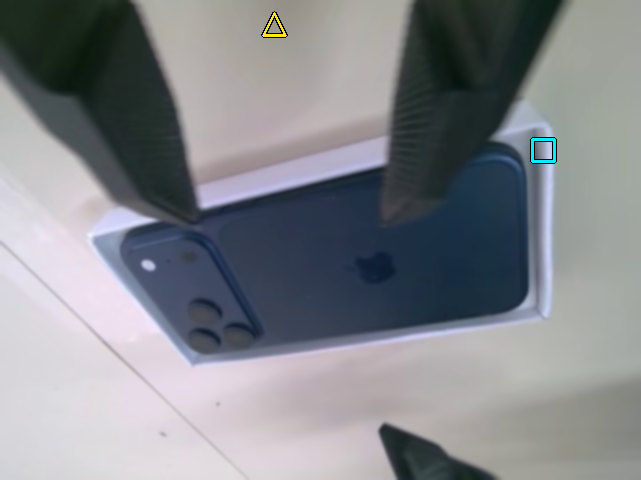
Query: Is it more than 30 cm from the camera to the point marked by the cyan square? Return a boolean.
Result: false
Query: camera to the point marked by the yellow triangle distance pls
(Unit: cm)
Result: about 11.7 cm
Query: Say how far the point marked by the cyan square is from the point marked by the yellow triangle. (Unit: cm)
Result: about 9.4 cm
